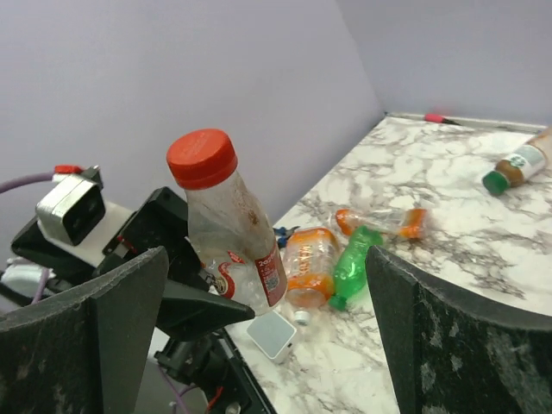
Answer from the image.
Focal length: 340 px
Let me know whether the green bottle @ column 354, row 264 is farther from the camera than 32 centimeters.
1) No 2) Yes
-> 2
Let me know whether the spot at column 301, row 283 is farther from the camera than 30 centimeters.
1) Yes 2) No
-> 1
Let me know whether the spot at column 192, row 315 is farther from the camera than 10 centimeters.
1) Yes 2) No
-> 1
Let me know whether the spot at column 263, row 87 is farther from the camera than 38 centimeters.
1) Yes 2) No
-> 1
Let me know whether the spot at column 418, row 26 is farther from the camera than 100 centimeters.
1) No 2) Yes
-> 1
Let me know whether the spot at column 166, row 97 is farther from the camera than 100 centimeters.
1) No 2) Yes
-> 1
